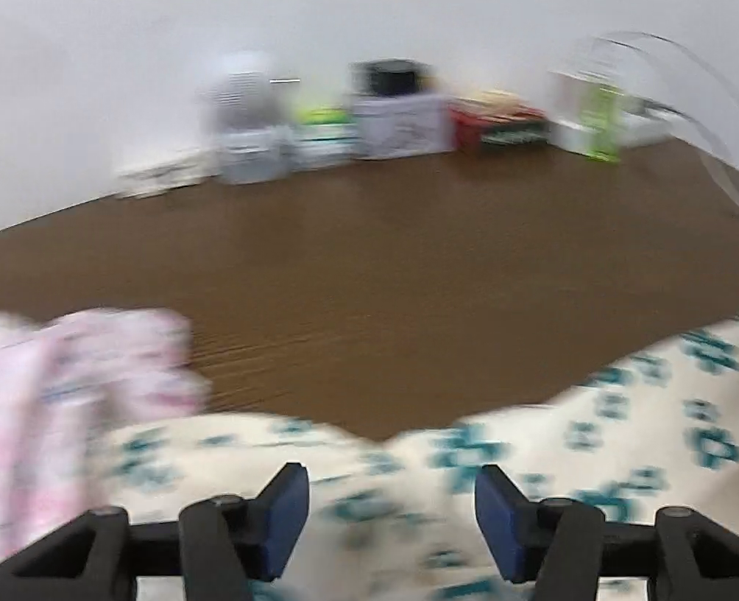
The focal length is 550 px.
**Question:** Work out how far the point at 472,27 is from the camera's viewpoint. [inches] Answer in a sentence.
**Answer:** Seen from the camera, the point at 472,27 lies at a depth of 23.0 inches.

**Question:** Where in the image do you see the brown table, and how far from the camera (in inches)?
**Answer:** 394,272, 12.6 inches

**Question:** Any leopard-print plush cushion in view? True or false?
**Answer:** False

